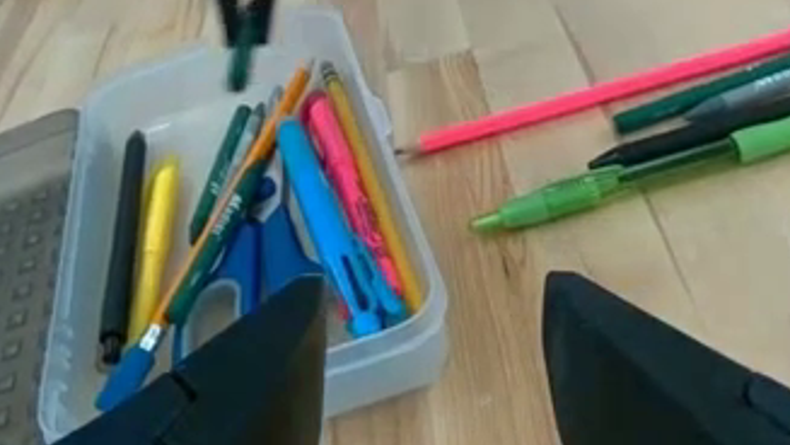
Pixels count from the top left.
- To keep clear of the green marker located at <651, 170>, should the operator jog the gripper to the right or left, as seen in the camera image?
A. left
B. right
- A. left
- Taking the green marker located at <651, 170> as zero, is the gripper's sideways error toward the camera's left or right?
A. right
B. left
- B. left
